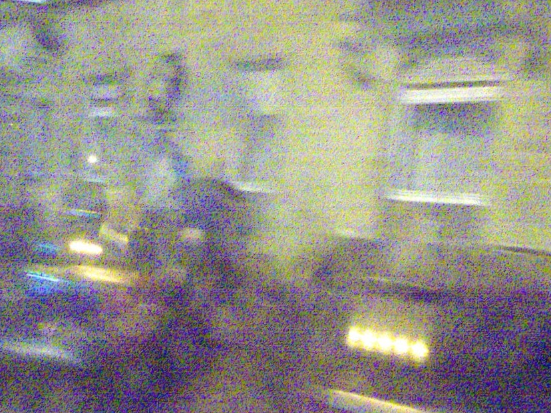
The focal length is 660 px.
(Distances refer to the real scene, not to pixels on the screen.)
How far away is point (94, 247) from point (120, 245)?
0.22 metres

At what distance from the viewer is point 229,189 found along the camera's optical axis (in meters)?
9.85

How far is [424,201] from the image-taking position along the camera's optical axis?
9.39 metres

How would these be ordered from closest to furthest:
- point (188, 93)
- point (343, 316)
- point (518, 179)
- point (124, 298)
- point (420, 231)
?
point (343, 316) < point (124, 298) < point (518, 179) < point (420, 231) < point (188, 93)

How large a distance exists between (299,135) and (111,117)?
5059mm

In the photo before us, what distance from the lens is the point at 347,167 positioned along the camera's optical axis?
9.85 m

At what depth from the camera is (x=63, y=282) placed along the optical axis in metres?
4.50

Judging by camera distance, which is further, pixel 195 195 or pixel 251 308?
pixel 251 308

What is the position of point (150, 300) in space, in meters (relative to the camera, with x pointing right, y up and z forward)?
(-0.92, -0.66, 4.69)

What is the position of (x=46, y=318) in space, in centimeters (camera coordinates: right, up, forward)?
(-161, -75, 447)

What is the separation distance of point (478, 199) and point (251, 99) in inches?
169

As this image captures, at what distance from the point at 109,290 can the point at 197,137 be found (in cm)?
740

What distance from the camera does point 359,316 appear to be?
235 cm

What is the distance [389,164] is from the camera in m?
9.51

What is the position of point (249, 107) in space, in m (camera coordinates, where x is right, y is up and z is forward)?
(-0.46, 1.63, 11.37)

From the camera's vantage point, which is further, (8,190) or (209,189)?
(8,190)

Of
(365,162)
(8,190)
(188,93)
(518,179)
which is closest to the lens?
(518,179)

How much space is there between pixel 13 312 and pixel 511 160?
20.8ft

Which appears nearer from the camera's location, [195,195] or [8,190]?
[195,195]

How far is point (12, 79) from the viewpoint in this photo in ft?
48.9

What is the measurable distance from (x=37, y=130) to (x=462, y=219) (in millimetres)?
10461

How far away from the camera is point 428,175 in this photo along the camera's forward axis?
32.5ft

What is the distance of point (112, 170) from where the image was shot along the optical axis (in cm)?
1301
